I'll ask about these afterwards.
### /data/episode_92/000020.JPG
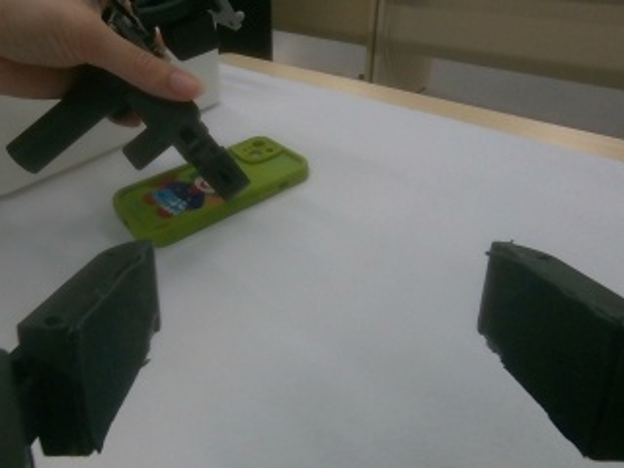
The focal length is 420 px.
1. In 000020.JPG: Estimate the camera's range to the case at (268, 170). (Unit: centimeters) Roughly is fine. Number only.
35
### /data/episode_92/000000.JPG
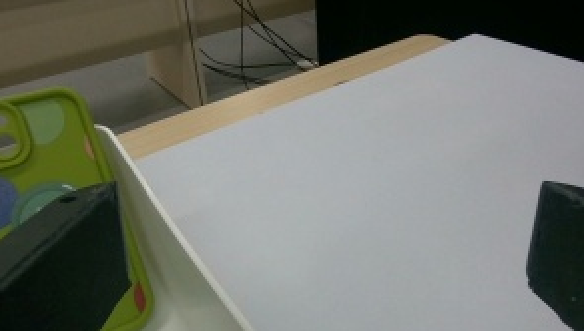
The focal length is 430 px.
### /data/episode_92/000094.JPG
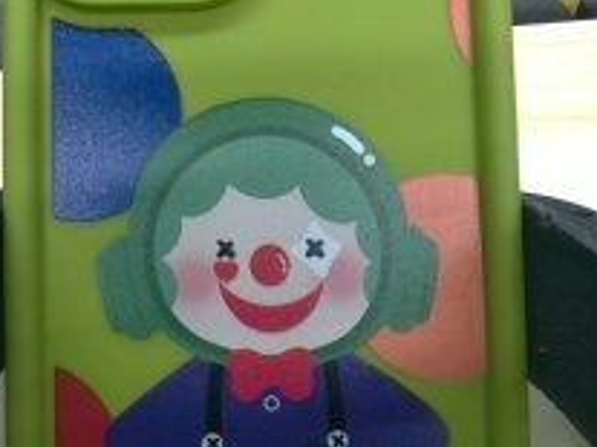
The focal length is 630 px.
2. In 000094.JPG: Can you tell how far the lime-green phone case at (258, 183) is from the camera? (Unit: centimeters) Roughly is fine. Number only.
8
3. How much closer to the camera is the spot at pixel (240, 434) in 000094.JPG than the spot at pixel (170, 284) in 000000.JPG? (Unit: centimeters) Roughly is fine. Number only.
16
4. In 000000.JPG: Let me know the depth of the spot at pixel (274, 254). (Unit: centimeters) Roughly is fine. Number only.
30
